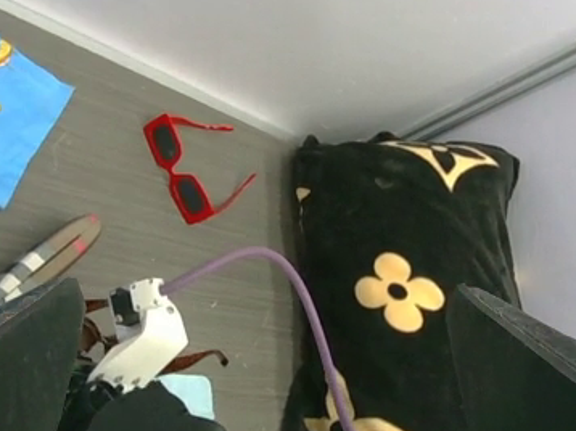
I need to know which is nearer the camera, the point at (x=493, y=357) or the point at (x=293, y=140). the point at (x=493, y=357)
Guess how far the point at (x=480, y=66) is from the lens. Measure in mm. around 976 millimetres
What's the distance to the point at (x=18, y=401) from the camera position, in mm? around 110 millimetres
Distance of the point at (x=10, y=425) from camera < 170 millimetres? Return a boolean. true
what depth is the point at (x=118, y=309) at
Measure in mm. around 410 millimetres
How far does the camera sit from the point at (x=264, y=55), in mm? around 897 millimetres
